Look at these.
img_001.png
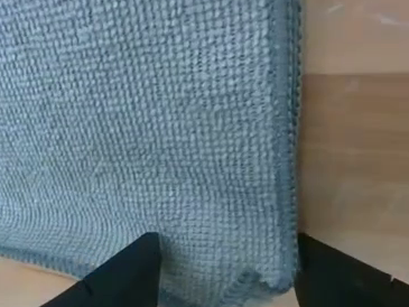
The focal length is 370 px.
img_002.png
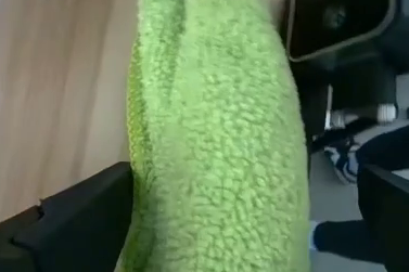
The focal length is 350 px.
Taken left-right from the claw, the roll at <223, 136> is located 8 mm to the left.
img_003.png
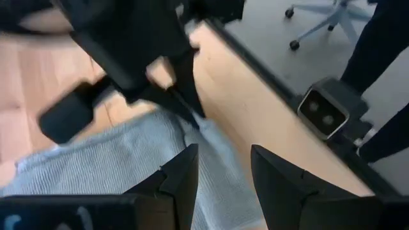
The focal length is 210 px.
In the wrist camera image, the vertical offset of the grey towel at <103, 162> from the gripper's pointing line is 63 mm down.
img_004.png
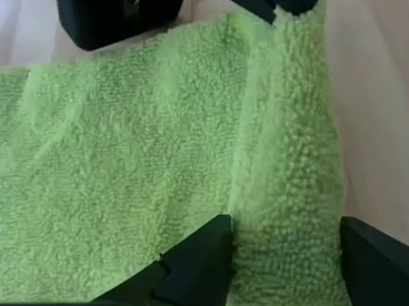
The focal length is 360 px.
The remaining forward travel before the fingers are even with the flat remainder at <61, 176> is 60 mm.
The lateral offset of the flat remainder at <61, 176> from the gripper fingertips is 100 mm to the left.
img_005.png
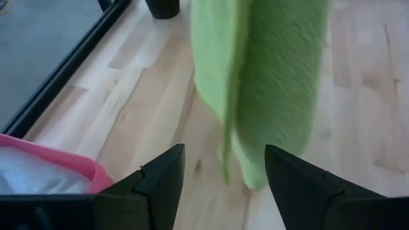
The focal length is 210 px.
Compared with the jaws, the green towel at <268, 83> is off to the right.
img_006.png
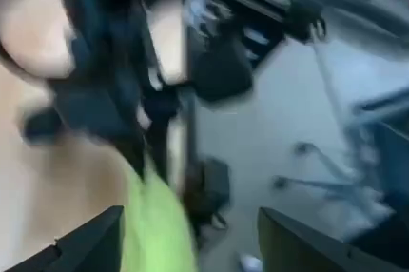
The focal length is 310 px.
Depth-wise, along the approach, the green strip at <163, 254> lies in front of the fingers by 122 mm.
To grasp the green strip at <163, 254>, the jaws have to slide left.
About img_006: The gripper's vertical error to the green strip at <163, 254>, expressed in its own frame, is 102 mm down.
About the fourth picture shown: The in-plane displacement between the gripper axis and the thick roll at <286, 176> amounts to 0 mm to the left and 17 mm up.
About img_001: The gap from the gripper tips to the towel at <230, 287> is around 14 mm.
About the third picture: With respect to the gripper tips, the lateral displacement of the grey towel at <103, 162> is 119 mm to the left.
